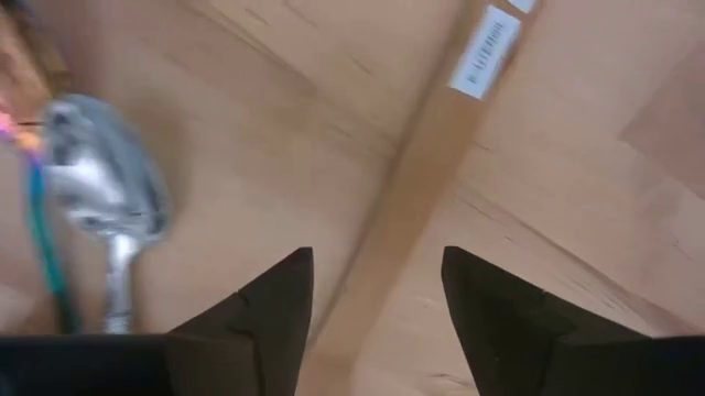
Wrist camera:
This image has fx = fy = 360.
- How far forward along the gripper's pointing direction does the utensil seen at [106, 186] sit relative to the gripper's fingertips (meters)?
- about 0.014 m
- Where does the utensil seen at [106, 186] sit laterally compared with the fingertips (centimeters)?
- left by 9.0 cm
